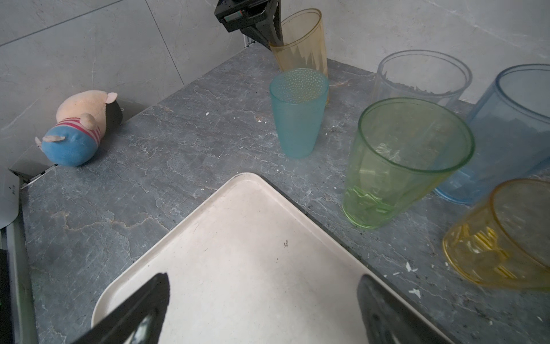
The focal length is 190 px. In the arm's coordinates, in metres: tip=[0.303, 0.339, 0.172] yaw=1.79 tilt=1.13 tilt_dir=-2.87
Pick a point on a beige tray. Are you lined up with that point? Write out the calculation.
Beige tray: at (264, 278)
Going straight down, the gripper lands at: (281, 311)
Gap right in the picture ≈ -0.020 m
Gap up in the picture ≈ 0.032 m
Picture right, in the arm's axes = (cos(yaw), sin(yaw)) = (cos(1.79), sin(1.79)) = (-0.217, 0.976)
Picture up, in the arm's axes = (-sin(yaw), cos(yaw)) = (-0.976, -0.217)
Move = gap right × picture right + gap up × picture up = -0.020 × (-0.217, 0.976) + 0.032 × (-0.976, -0.217) = (-0.027, -0.026) m
New position = tip + move = (0.303, 0.339) + (-0.027, -0.026) = (0.276, 0.313) m
Distance to move = √((-0.027)² + (-0.026)²) = 0.037 m
Lined up (within 0.02 m)? 0.037 ≥ 0.02, so no
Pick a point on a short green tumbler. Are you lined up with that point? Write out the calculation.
Short green tumbler: at (390, 168)
Going straight down, the gripper lands at: (281, 311)
Gap right in the picture ≈ 0.094 m
Gap up in the picture ≈ 0.075 m
Picture right, in the arm's axes = (cos(yaw), sin(yaw)) = (cos(1.79), sin(1.79)) = (-0.217, 0.976)
Picture up, in the arm's axes = (-sin(yaw), cos(yaw)) = (-0.976, -0.217)
Move = gap right × picture right + gap up × picture up = 0.094 × (-0.217, 0.976) + 0.075 × (-0.976, -0.217) = (-0.094, 0.075) m
New position = tip + move = (0.303, 0.339) + (-0.094, 0.075) = (0.209, 0.414) m
Distance to move = √((-0.094)² + 0.075²) = 0.120 m
Lined up (within 0.02 m)? 0.120 ≥ 0.02, so no
